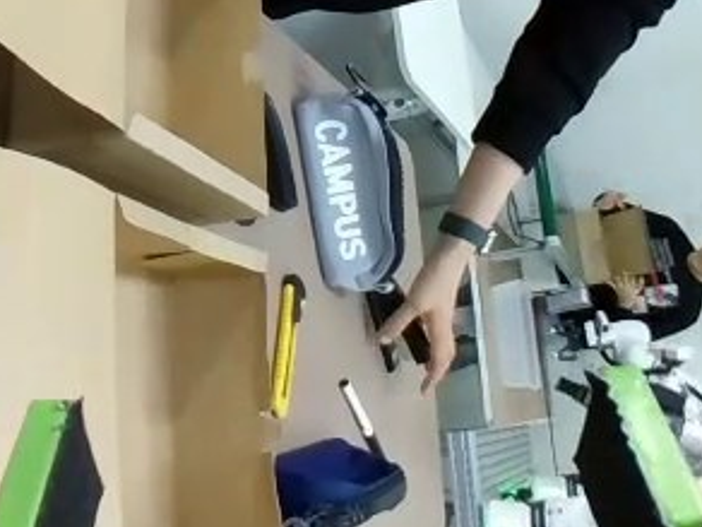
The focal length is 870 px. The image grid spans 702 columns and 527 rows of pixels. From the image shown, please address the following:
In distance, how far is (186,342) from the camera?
61.3 cm

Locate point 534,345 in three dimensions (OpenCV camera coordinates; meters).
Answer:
(0.520, 0.235, 2.432)

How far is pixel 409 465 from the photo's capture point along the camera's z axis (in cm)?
111.4

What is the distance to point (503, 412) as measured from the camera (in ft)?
6.890

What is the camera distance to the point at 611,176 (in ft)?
11.228

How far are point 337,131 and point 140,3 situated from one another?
13.61 inches

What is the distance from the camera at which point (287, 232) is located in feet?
2.766

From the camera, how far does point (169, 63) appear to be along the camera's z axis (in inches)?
25.48

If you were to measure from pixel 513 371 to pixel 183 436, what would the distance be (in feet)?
5.537

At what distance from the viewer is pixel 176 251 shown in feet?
1.710

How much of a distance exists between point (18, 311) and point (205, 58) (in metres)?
0.335

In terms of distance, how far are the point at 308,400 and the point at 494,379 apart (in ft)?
4.238

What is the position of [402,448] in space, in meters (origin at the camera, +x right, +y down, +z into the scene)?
(0.067, 0.236, 1.097)

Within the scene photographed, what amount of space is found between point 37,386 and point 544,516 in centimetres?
208.7

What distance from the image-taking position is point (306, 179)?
2.999 feet

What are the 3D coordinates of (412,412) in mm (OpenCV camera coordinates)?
(82, 198, 1146)

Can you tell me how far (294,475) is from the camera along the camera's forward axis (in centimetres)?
74.4

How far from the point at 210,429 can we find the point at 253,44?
0.925ft
